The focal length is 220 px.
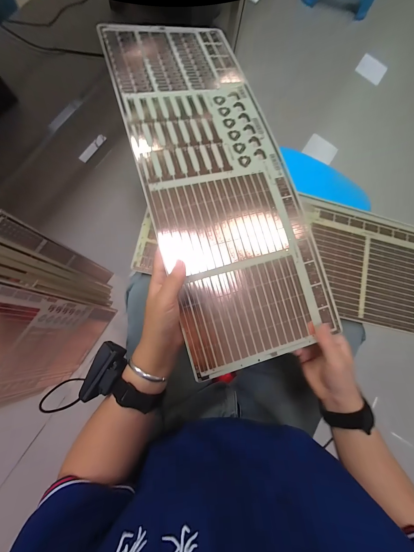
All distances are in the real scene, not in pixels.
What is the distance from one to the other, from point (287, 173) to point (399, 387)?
1.551 metres

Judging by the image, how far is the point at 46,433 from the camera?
0.733 m

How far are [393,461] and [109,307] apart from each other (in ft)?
2.530

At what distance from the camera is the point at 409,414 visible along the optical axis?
1.231 m

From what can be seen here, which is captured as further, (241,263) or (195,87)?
(195,87)

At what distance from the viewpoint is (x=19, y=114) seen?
889 mm

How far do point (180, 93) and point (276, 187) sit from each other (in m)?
0.208

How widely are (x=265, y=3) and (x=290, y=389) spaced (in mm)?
1663

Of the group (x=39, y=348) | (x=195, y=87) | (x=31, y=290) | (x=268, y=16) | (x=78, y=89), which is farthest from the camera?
(x=268, y=16)

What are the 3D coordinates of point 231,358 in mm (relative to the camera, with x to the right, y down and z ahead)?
(32, 106, 290)

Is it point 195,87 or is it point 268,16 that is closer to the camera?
point 195,87

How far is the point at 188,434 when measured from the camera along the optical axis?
30.8cm

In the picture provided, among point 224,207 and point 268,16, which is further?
point 268,16

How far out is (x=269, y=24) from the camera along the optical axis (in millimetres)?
1149

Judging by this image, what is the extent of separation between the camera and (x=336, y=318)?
0.314 m

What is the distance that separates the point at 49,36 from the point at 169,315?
1223 mm

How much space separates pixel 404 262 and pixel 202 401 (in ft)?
1.591

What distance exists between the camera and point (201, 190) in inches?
12.01

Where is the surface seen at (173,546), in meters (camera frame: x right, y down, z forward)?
(-0.024, 0.194, 0.161)

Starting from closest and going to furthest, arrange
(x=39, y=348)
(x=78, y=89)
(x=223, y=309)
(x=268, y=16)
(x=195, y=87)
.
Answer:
1. (x=223, y=309)
2. (x=195, y=87)
3. (x=39, y=348)
4. (x=78, y=89)
5. (x=268, y=16)

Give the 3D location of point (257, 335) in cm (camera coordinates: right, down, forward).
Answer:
(6.7, 7.9, 29.9)

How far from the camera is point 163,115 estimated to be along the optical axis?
324mm

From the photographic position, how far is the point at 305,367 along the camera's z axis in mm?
343
